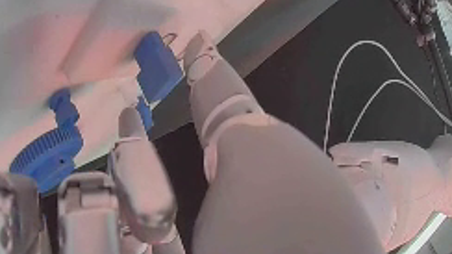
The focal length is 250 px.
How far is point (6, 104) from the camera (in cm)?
9.7
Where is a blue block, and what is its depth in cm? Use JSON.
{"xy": [160, 73], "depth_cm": 12.6}
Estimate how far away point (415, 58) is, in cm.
50.7
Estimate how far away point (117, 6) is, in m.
0.094
